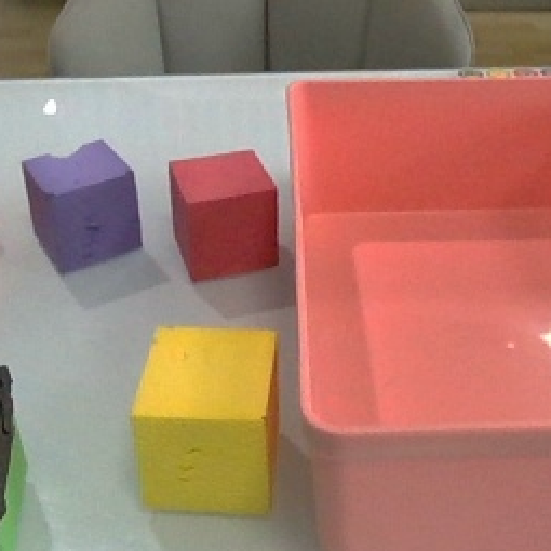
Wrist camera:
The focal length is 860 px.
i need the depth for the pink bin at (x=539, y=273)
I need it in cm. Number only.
56.3
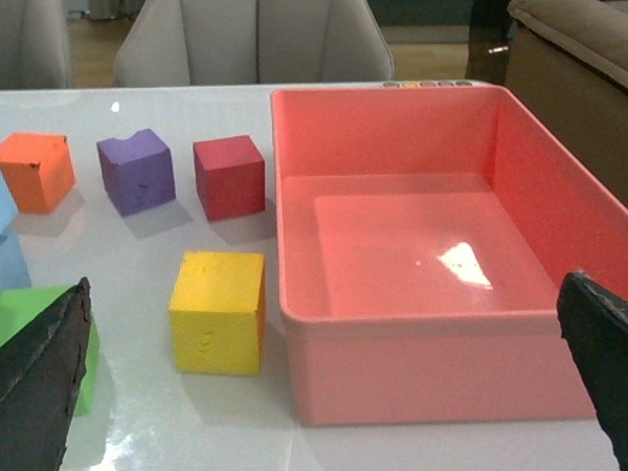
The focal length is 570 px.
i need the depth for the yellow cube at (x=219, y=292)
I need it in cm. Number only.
38.7
